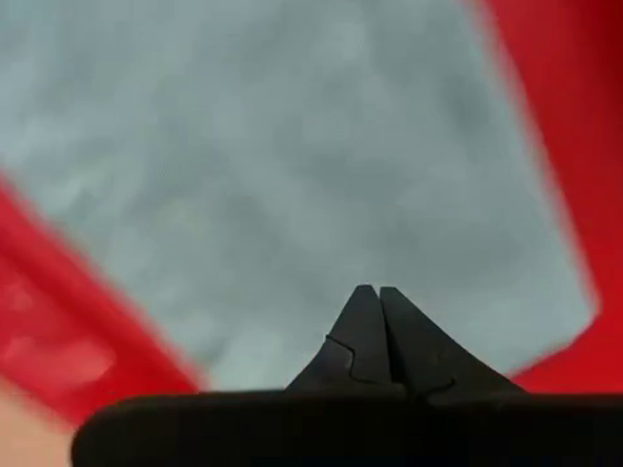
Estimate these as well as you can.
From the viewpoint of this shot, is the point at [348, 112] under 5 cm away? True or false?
false
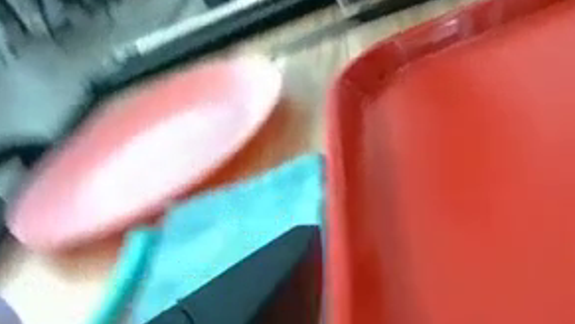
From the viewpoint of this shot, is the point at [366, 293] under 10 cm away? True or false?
false
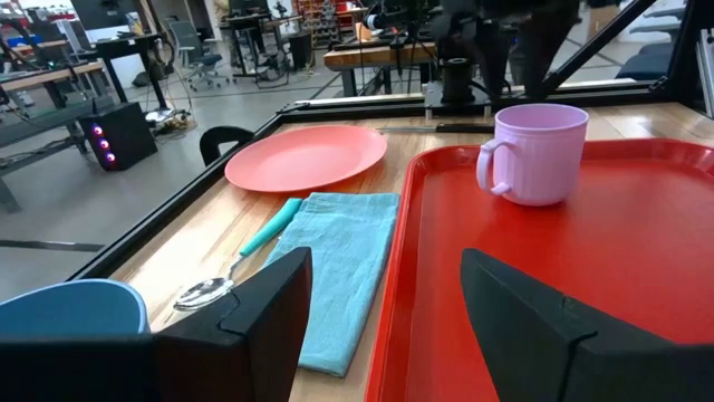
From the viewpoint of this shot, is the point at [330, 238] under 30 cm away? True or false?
false
